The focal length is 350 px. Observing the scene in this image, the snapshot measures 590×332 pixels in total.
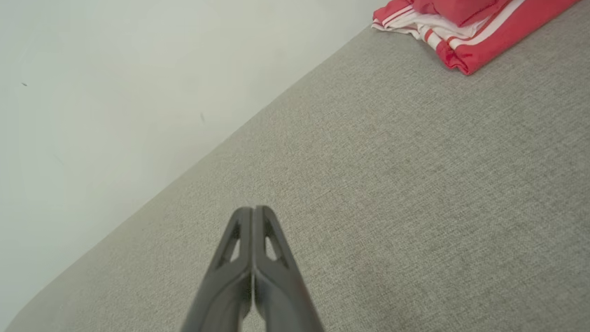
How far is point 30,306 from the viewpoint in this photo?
20.50 inches

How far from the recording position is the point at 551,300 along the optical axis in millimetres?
138

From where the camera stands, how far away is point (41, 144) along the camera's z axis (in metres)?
0.602

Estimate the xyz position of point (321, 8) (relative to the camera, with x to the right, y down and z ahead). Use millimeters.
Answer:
(42, -257, 575)

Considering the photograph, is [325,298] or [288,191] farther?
[288,191]

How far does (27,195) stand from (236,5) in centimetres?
56.0

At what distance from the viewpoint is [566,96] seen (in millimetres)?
191

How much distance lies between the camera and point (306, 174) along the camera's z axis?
27.5cm

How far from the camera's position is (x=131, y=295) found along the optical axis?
12.29 inches

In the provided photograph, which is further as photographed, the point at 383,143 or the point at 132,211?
the point at 132,211

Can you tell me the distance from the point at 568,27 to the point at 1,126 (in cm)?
78.2

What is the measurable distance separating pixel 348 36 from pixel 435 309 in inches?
20.89

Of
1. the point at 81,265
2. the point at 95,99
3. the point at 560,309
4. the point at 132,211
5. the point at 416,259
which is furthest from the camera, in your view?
the point at 132,211

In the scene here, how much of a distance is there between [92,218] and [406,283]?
2.369 feet

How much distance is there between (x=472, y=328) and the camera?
0.147 metres

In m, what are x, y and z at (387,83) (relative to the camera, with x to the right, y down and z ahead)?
(0.076, -0.069, 0.297)

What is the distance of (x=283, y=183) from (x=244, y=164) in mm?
82

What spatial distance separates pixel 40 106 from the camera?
22.36 inches

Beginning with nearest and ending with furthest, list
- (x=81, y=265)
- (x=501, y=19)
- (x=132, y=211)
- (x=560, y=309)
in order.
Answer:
1. (x=560, y=309)
2. (x=501, y=19)
3. (x=81, y=265)
4. (x=132, y=211)

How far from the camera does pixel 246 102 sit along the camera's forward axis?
0.631m

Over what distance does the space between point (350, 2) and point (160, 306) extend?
530mm

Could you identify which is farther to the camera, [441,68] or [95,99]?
[95,99]

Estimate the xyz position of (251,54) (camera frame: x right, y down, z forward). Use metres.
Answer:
(-0.075, -0.190, 0.591)
